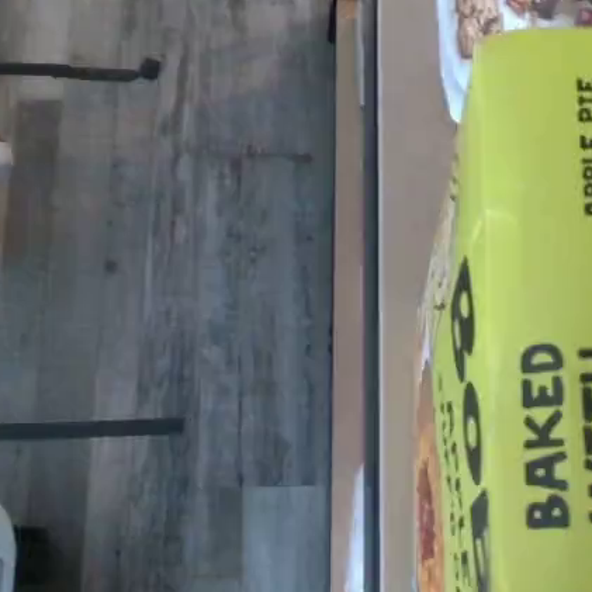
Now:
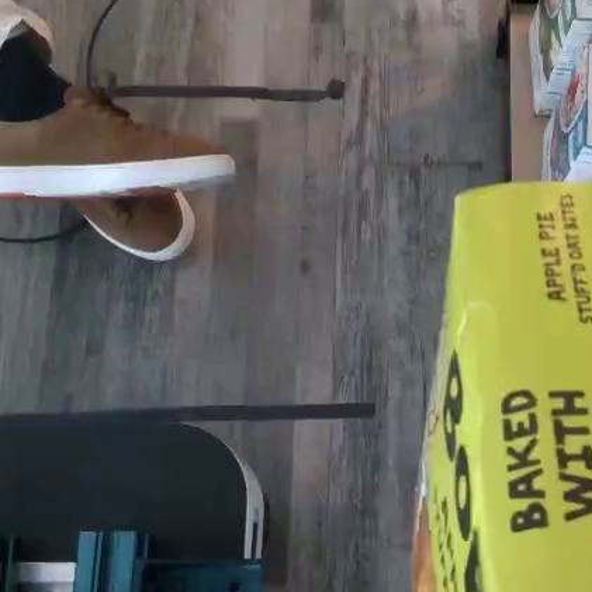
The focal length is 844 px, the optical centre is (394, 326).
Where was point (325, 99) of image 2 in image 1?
[138, 79]
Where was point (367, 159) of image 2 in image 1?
[184, 147]
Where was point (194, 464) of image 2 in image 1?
out of view
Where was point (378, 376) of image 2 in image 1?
[190, 387]
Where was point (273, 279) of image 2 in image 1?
[72, 279]
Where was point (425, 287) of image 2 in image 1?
[244, 289]
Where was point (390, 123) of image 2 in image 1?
[210, 108]
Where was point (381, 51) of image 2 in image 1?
[203, 29]
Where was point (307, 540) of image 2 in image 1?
[102, 571]
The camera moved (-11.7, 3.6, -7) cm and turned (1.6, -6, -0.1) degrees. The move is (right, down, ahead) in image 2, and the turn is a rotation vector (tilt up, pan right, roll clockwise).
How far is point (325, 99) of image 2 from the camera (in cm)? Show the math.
In image 1: (138, 79)
Lens distortion: small
Corrected for the turn = (138, 79) rotated by (-1.6, 6, 0.1) degrees = (234, 110)
Disparity in x = 234 - 325 = -91 px
Pixels from centre = 234 - 394 = -160 px
Depth = (focal length * move right - pixels from centre * move ahead) / disparity = (844 * (-11.7) - (-160) * (-7)) / (-91) = (-9874.8 - 1120) / (-91) = -10994.8 / (-91) = 120.8 cm
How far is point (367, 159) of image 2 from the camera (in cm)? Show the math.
In image 1: (184, 147)
Lens distortion: small
Corrected for the turn = (184, 147) rotated by (-1.6, 6, 0.1) degrees = (277, 175)
Disparity in x = 277 - 367 = -90 px
Pixels from centre = 277 - 394 = -117 px
Depth = (focal length * move right - pixels from centre * move ahead) / disparity = (844 * (-11.7) - (-117) * (-7)) / (-90) = (-9874.8 - 819) / (-90) = -10693.8 / (-90) = 118.8 cm
